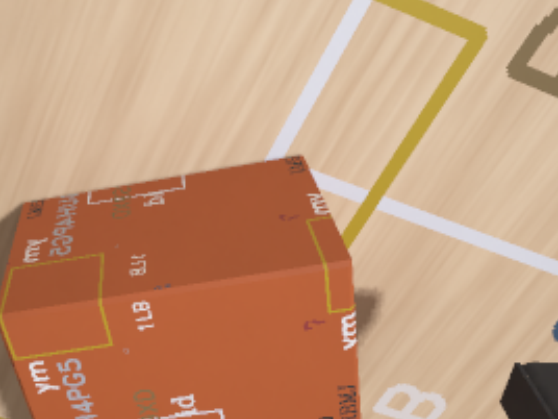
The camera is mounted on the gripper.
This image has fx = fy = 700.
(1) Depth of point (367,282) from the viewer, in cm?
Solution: 17.3 cm
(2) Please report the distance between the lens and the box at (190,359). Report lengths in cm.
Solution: 12.4 cm
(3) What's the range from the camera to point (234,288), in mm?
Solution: 118 mm
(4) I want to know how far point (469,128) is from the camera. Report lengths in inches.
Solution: 6.1 in
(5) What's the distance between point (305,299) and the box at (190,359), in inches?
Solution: 0.9 in
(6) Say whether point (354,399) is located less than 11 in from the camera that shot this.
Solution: Yes
